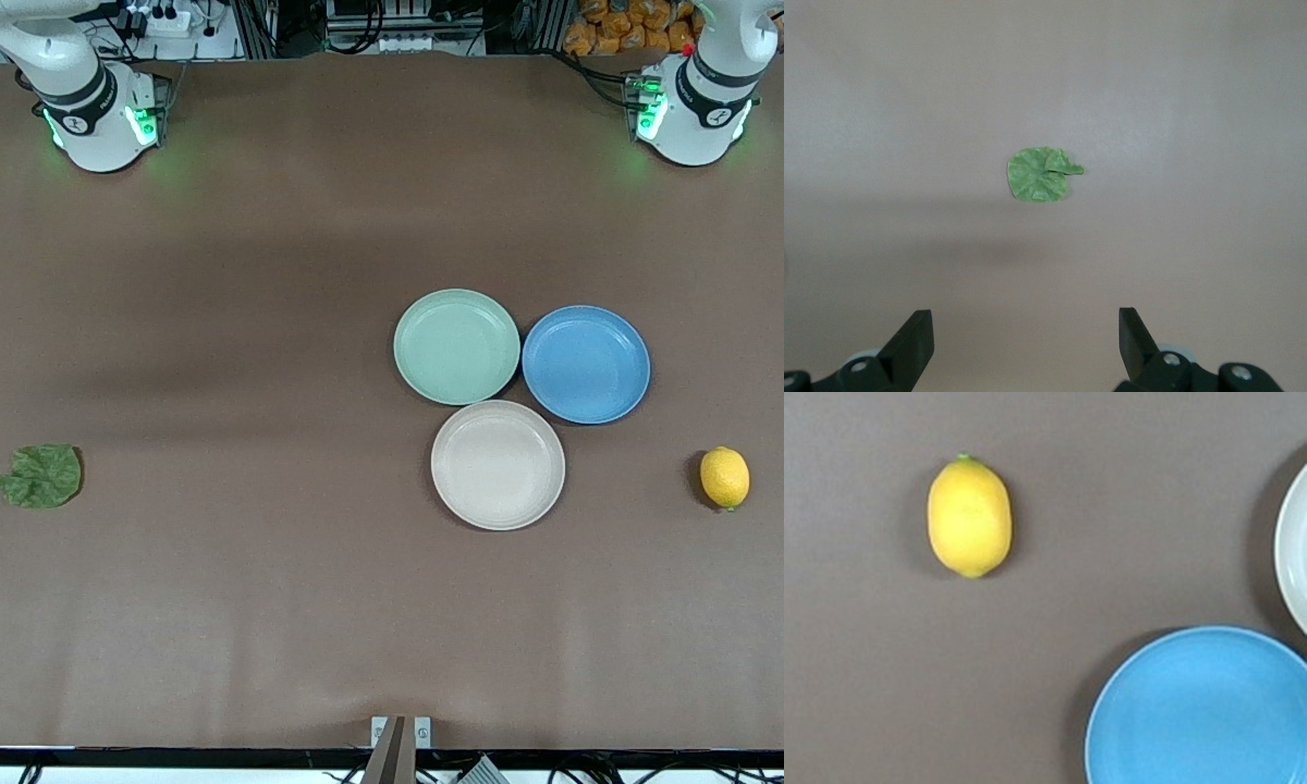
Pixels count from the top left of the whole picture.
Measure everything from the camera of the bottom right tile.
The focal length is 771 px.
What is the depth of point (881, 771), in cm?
62.8
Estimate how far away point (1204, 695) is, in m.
0.61
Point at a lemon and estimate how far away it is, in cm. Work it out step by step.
Pixel: (971, 515)
Endpoints: (970, 456), (970, 576)
Span in pixels = 576 - 456 = 120 px
Actual span ~ 8.9 cm
Distance from the camera = focal length * actual span / span in pixels = 771 * 8.9 / 120 = 57.2 cm
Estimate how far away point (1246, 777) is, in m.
0.61
